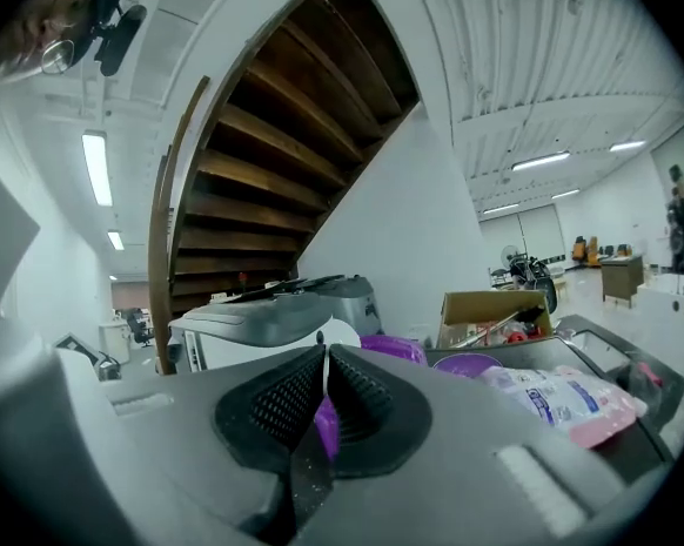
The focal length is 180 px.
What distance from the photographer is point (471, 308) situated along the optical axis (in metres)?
0.790

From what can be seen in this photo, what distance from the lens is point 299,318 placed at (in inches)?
21.04

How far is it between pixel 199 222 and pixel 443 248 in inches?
72.99

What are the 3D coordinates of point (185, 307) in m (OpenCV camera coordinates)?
(-1.427, 0.340, 1.281)

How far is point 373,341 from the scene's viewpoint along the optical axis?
0.988ft

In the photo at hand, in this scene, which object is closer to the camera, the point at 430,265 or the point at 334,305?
the point at 334,305

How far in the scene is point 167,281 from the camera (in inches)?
38.70

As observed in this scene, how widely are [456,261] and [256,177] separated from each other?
5.246 feet

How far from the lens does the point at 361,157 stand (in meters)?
1.359

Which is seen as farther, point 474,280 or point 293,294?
point 474,280

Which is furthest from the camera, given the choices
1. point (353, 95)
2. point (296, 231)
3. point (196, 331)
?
point (296, 231)

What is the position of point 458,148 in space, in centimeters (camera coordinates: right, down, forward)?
(157.4, -160.3, 179.3)

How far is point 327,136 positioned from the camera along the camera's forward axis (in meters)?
1.028

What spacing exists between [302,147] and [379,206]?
794mm

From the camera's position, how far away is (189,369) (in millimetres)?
466

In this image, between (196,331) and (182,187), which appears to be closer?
(196,331)

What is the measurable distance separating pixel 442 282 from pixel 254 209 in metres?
1.602

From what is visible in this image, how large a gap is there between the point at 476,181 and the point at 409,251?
9.765 feet

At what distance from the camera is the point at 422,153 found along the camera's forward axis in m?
1.266

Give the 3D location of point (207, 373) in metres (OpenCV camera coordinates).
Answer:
(-0.053, 0.042, 0.055)

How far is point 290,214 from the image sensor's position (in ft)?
4.936

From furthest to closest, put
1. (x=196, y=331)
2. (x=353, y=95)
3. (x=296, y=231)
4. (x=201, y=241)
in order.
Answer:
(x=296, y=231) → (x=201, y=241) → (x=353, y=95) → (x=196, y=331)

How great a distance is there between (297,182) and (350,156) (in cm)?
49.7
